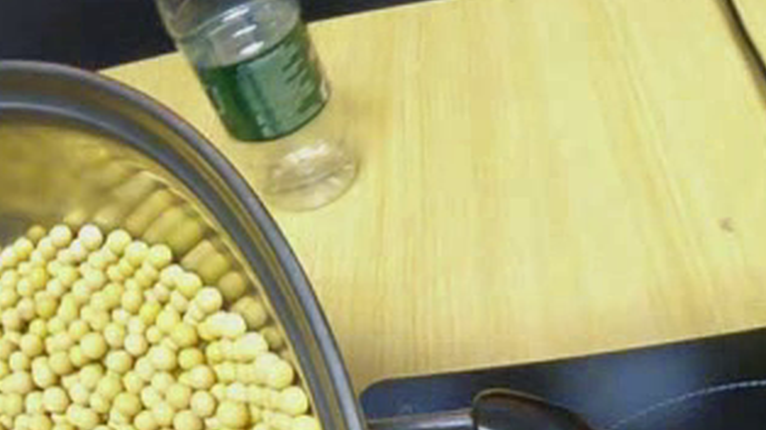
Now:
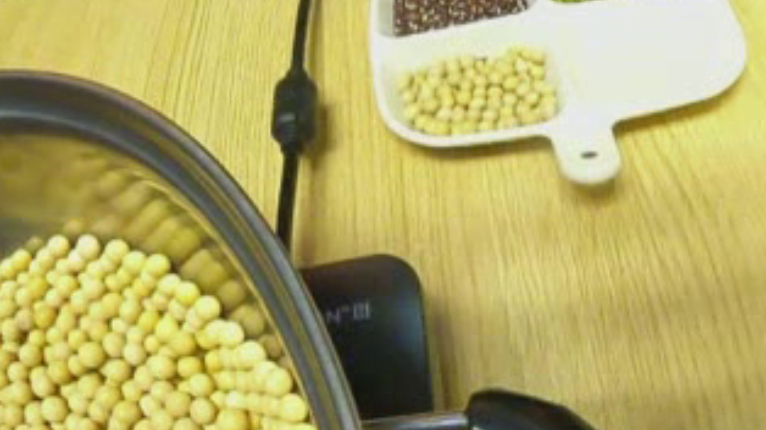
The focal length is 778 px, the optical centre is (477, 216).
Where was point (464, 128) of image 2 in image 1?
out of view
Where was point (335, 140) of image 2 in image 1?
out of view
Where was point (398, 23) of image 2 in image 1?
out of view
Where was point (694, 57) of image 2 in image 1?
out of view
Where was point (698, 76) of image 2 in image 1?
out of view
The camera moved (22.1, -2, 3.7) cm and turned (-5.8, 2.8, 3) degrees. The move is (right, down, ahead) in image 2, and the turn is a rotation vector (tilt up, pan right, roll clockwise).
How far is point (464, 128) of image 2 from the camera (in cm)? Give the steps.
In image 1: out of view, so can't triangulate
Estimated depth: about 29.6 cm
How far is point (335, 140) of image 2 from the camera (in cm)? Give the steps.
In image 1: out of view, so can't triangulate
Estimated depth: about 32.1 cm
